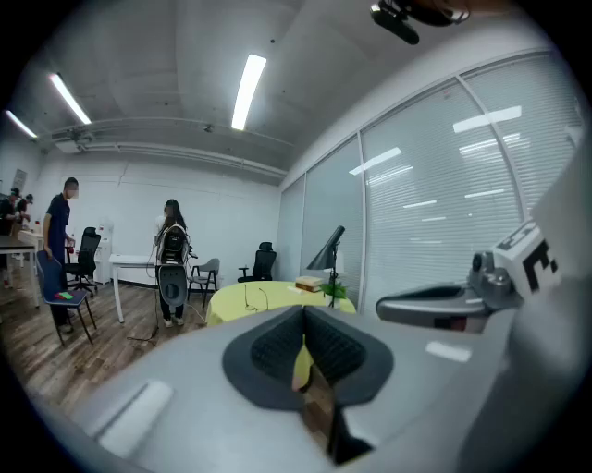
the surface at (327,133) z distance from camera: 1.73 meters
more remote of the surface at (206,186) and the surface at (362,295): the surface at (206,186)
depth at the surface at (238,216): 2.94 meters
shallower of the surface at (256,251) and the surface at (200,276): the surface at (200,276)
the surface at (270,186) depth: 3.32 meters
